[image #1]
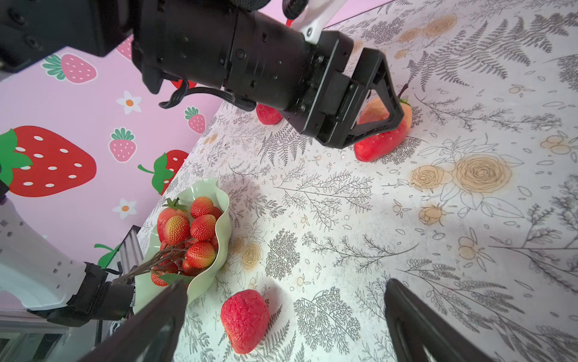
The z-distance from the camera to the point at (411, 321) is 7.5 cm.
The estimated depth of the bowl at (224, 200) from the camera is 33.3 cm.
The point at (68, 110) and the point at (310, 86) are 72.9 cm apart.
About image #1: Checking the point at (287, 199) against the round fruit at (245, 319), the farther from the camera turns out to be the point at (287, 199).
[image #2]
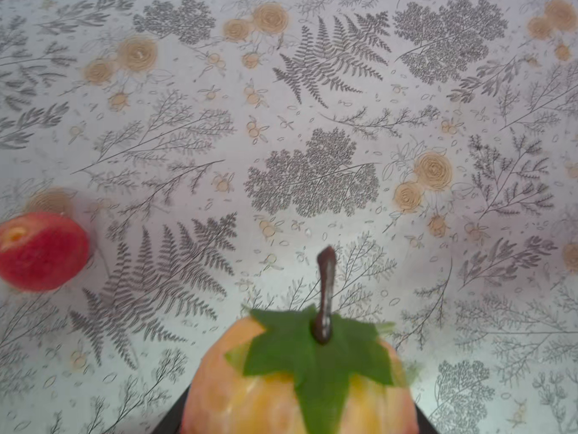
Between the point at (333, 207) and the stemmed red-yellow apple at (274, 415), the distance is 22.2 cm.
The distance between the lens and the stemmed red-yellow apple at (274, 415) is 6.1 cm.
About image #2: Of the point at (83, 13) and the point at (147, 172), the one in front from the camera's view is the point at (147, 172).
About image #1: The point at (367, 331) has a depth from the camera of 18.2 cm.
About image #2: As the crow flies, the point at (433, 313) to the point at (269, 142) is 21.6 cm.
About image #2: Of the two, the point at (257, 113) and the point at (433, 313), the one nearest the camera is the point at (433, 313).
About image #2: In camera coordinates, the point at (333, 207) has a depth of 27.3 cm.
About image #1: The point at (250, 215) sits 35.5 cm from the camera.
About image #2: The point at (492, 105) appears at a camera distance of 30.9 cm.
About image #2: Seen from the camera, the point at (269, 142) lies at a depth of 28.7 cm.
